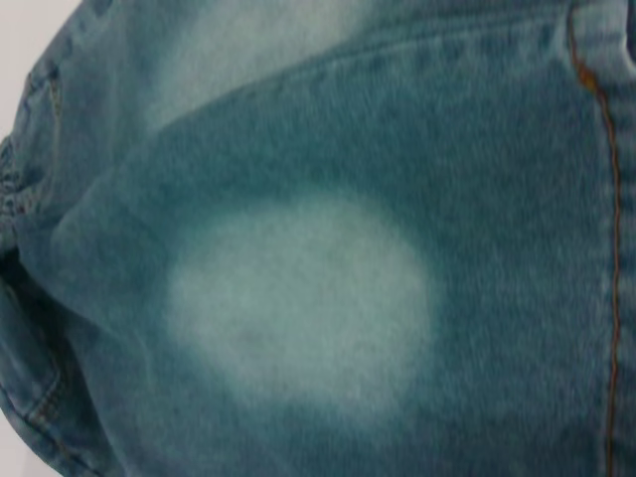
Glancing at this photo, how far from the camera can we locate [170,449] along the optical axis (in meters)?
0.327

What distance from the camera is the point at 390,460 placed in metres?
0.223

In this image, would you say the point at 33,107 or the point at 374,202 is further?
the point at 33,107

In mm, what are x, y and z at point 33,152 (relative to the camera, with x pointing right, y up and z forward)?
(-221, 67, 461)

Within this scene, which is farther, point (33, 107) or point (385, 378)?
point (33, 107)

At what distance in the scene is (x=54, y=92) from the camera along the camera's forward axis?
43.5cm

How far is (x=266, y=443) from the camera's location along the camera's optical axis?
273mm

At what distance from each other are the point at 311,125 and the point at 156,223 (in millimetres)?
119

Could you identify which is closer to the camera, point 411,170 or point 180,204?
point 411,170

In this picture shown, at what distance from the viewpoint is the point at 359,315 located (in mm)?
235

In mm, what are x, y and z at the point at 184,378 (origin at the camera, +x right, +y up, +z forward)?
(-73, -72, 317)

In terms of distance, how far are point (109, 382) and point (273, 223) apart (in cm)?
17.3

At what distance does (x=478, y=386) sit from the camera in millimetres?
198

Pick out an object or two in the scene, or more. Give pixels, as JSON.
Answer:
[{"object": "hem", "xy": [626, 248]}]

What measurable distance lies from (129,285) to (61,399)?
0.123m

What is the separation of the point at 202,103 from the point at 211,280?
92mm

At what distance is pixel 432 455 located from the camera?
0.210 meters

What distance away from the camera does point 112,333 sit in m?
0.363
